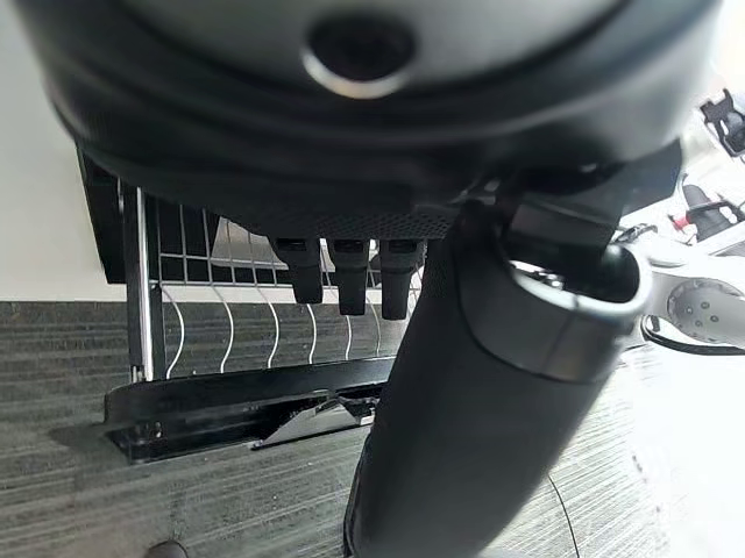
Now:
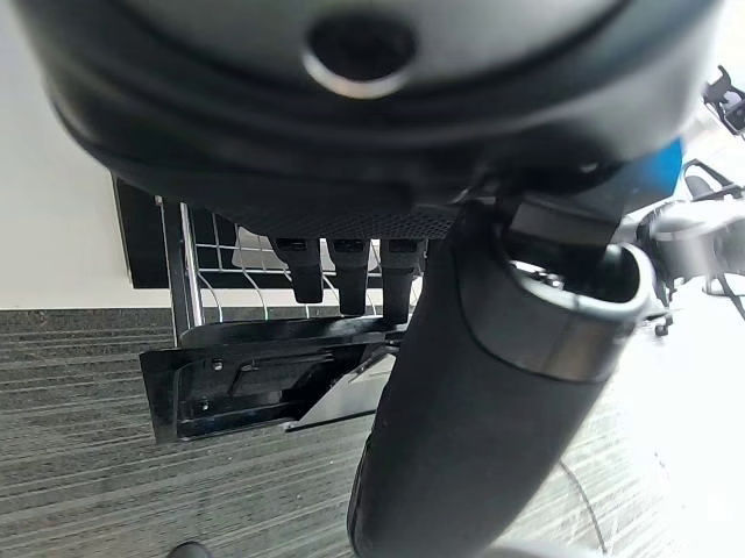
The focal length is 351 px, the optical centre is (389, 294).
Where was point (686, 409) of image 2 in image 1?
[667, 414]
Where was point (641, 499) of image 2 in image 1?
[617, 502]
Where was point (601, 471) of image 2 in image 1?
[579, 474]
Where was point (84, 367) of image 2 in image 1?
[56, 363]
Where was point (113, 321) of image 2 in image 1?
[87, 315]
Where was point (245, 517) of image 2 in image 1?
[219, 518]
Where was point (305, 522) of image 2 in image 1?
[281, 523]
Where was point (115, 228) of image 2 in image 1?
[87, 222]
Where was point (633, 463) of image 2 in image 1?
[612, 466]
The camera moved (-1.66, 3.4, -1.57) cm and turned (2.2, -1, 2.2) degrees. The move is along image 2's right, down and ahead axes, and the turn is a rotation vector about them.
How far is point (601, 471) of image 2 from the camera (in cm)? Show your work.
Same point in image 1: (579, 474)
Lens distortion: small
Without the rotation = (579, 474) rotated by (-2.2, 1, -2.2) degrees = (598, 485)
Parallax in y = 485 - 471 = 14 px
Pixels from centre = 485 - 294 = 191 px
Depth = (focal length * move down - pixels from centre * move ahead) / parallax = (351 * 3.4 - 191 * (-1.57)) / 14 = (1193.4 - (-299.87)) / 14 = 1493.27 / 14 = 106.7 cm
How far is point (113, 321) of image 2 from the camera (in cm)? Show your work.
Same point in image 1: (87, 315)
Lens distortion: small
Without the rotation = (87, 315) rotated by (-2.2, 1, -2.2) degrees = (98, 340)
Parallax in y = 340 - 321 = 19 px
Pixels from centre = 340 - 294 = 46 px
Depth = (focal length * move down - pixels from centre * move ahead) / parallax = (351 * 3.4 - 46 * (-1.57)) / 19 = (1193.4 - (-72.22)) / 19 = 1265.62 / 19 = 66.6 cm
